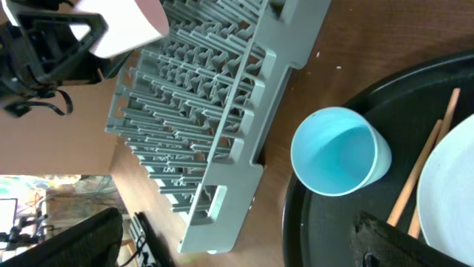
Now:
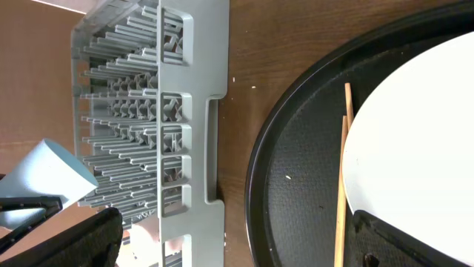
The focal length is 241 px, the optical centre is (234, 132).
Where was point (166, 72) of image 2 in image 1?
[264, 22]
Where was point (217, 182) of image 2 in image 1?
[262, 148]
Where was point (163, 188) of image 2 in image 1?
[221, 133]
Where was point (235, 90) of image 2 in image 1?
[316, 65]
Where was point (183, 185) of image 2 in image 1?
[236, 139]
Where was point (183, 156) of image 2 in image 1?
[246, 112]
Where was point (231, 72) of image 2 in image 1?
[317, 46]
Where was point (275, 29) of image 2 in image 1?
[387, 15]
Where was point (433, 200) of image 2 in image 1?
out of view
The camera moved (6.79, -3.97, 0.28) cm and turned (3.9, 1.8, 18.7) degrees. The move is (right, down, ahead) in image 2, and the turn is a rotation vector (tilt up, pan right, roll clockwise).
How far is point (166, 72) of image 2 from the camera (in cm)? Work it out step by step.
Same point in image 1: (264, 22)
Lens distortion: small
Without the rotation = (264, 22) rotated by (-3.9, -1.8, -18.7) degrees = (223, 39)
Shift in x = 223 - 166 = 57 px
Pixels from centre = 223 - 234 = -11 px
Depth = (focal length · move right - pixels from centre · move ahead) / shift = (241 · 6.79 - (-11) · 0.28) / 57 = (1636.39 - (-3.08)) / 57 = 1639.47 / 57 = 28.8 cm
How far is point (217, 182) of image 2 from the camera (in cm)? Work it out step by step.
Same point in image 1: (262, 148)
Lens distortion: small
Without the rotation = (262, 148) rotated by (-3.9, -1.8, -18.7) degrees = (261, 156)
Shift in x = 261 - 217 = 44 px
Pixels from centre = 261 - 234 = 27 px
Depth = (focal length · move right - pixels from centre · move ahead) / shift = (241 · 6.79 - 27 · 0.28) / 44 = (1636.39 - 7.56) / 44 = 1628.83 / 44 = 37.0 cm
